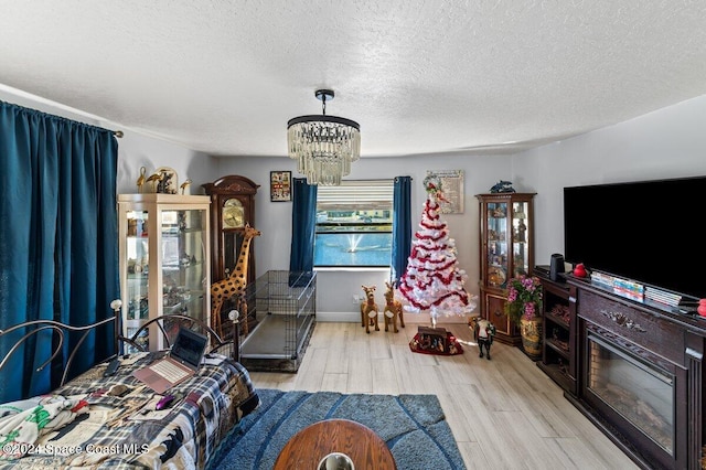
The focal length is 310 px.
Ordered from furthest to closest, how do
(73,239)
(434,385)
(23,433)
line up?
1. (434,385)
2. (73,239)
3. (23,433)

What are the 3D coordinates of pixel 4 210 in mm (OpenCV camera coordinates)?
(-2082, -148, 1876)

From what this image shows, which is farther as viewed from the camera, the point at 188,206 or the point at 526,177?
the point at 526,177

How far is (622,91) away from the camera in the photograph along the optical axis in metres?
1.94

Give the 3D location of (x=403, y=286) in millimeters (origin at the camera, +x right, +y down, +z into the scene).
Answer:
(647, 661, 4043)

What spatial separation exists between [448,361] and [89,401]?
304 cm

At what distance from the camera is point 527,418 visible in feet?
8.04

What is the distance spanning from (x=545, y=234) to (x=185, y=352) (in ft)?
12.5

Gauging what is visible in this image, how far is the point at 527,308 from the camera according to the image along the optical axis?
133 inches

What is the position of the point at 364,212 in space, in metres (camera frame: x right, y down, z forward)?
(0.17, -0.33, 4.62)

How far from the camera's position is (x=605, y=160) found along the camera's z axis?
2.81 m

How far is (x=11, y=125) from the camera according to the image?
188 cm

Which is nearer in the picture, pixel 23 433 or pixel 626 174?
pixel 23 433

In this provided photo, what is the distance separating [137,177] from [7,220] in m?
1.22

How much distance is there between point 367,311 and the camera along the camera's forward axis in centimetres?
421

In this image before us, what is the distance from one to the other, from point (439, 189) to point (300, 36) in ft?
11.3

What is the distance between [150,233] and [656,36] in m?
3.41

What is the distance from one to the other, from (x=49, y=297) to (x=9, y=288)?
0.21 metres

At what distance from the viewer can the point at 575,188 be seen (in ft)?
9.11

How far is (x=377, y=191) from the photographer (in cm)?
457

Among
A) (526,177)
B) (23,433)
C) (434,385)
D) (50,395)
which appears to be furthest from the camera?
(526,177)

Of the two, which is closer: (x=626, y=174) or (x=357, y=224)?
(x=626, y=174)

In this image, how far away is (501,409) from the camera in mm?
2562
